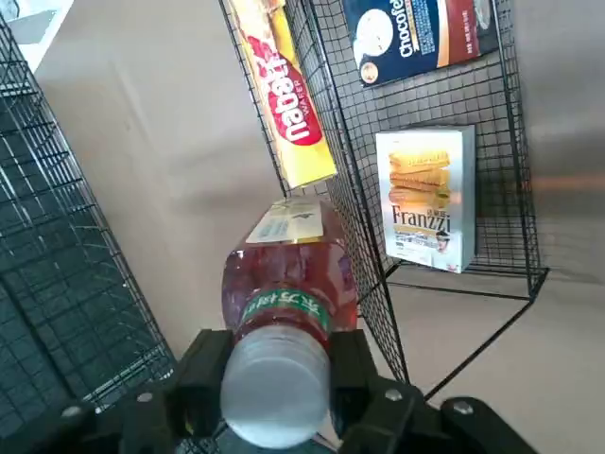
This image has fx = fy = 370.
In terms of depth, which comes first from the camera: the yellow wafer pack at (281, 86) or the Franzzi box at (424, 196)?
Between the yellow wafer pack at (281, 86) and the Franzzi box at (424, 196), the lens is nearest to the yellow wafer pack.

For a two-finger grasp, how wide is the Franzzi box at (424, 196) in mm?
Measured across, the Franzzi box at (424, 196) comes to 104 millimetres.

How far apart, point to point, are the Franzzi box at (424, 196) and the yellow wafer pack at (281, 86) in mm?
Measured point to point, the Franzzi box at (424, 196) and the yellow wafer pack at (281, 86) are 221 millimetres apart.

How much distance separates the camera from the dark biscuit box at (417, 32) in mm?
Relative to the camera, the dark biscuit box at (417, 32) sits at a depth of 324 millimetres.

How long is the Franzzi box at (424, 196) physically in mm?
In real life, the Franzzi box at (424, 196) is about 160 millimetres long.

